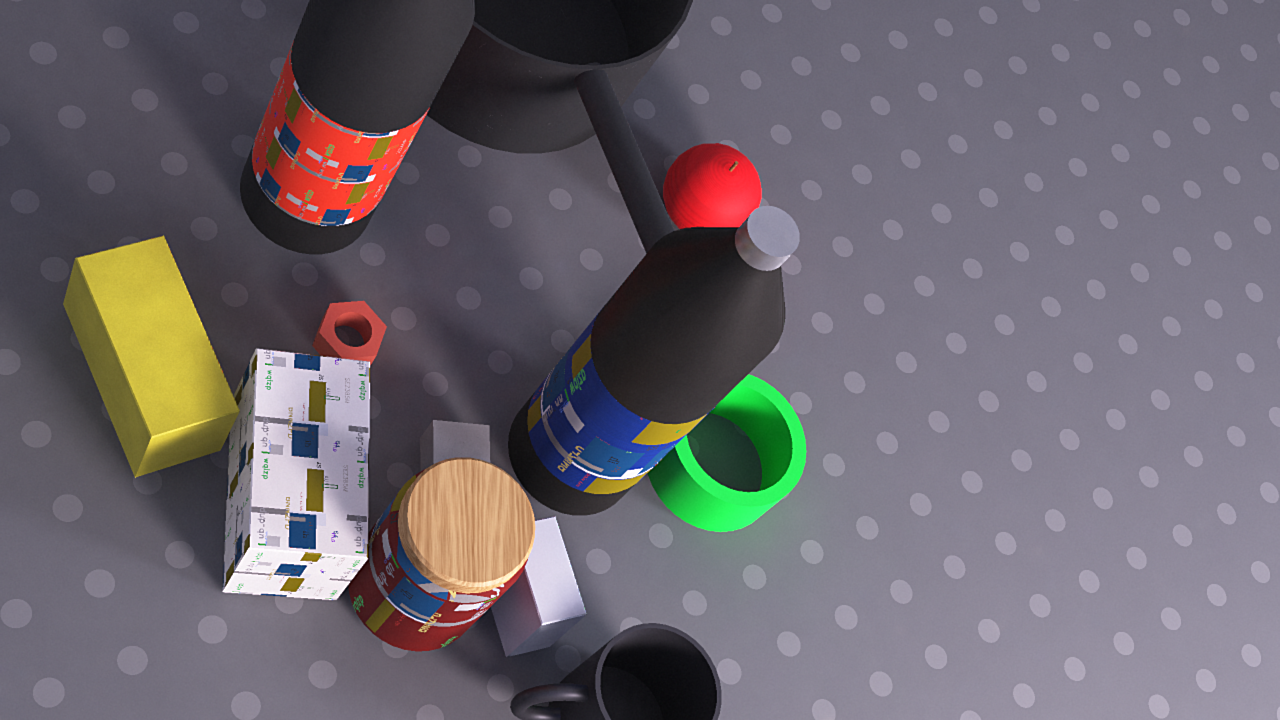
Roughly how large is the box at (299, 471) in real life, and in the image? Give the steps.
Physical span ~ 14.3 cm
Endpoints: (294, 596), (305, 354)
Span in pixels = sqrt((305 - 294)**2 + (596 - 354)**2) = 242 px
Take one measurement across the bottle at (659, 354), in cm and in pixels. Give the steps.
Physical span ~ 8.5 cm
Endpoints: (607, 302), (713, 408)
Span in pixels = sqrt((713 - 607)**2 + (408 - 302)**2) = 150 px
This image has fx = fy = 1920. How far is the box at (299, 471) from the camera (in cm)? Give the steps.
Depth = focal length * physical span / span in pixels = 1920 * 14.3 / 242 = 113.5 cm
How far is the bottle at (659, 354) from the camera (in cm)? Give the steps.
Depth = focal length * physical span / span in pixels = 1920 * 8.5 / 150 = 108.8 cm
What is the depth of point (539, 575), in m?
1.133
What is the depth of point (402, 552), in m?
1.067
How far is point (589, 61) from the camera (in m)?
1.389
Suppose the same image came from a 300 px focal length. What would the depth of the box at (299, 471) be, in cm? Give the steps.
Depth = focal length * physical span / span in pixels = 300 * 14.3 / 242 = 17.7 cm
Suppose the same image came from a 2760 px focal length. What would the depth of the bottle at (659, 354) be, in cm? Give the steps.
Depth = focal length * physical span / span in pixels = 2760 * 8.5 / 150 = 156.4 cm
